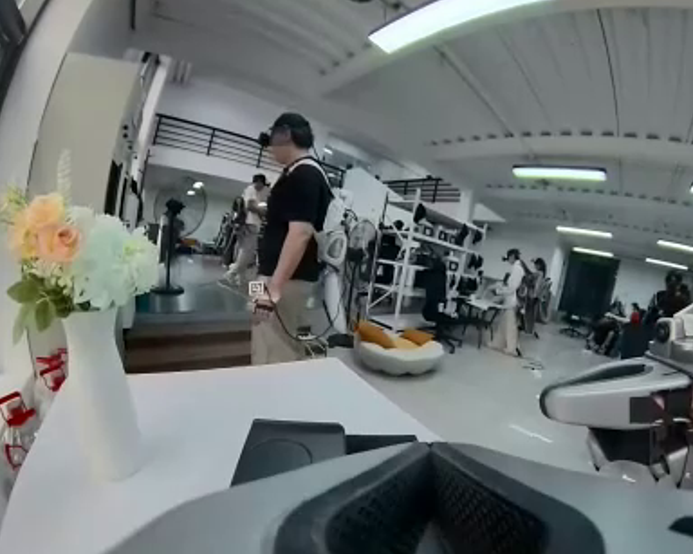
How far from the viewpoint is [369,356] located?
244.4cm

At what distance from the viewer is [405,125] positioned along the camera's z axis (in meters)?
3.58

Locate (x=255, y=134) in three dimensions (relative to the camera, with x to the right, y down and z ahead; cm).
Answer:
(-248.9, -369.1, 702.4)

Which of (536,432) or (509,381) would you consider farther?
(509,381)

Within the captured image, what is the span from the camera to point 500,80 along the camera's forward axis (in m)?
2.02

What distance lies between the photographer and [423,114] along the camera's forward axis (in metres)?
3.15

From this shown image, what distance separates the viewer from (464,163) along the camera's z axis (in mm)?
4065

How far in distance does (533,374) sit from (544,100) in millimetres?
3122

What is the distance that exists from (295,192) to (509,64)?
7.072 feet

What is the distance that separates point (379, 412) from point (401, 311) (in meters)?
3.34

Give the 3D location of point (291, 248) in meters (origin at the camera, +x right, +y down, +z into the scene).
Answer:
(-0.254, -0.133, 1.299)

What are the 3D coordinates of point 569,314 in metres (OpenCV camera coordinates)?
(4.407, 0.681, 4.222)

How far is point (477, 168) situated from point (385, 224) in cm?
192.8

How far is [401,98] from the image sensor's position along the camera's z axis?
9.505 feet

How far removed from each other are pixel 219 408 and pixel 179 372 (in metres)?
0.20

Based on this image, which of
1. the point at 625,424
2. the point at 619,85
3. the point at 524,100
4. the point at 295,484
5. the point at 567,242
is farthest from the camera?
the point at 567,242

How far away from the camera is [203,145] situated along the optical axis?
6.56m

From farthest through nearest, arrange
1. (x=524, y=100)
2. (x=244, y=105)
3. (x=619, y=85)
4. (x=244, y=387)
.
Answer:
1. (x=244, y=105)
2. (x=524, y=100)
3. (x=619, y=85)
4. (x=244, y=387)

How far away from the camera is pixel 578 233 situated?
4.16m

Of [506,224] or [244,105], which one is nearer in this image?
[506,224]

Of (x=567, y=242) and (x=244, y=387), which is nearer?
(x=244, y=387)

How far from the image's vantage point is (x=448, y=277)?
4.15m

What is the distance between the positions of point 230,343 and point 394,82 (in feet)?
9.97
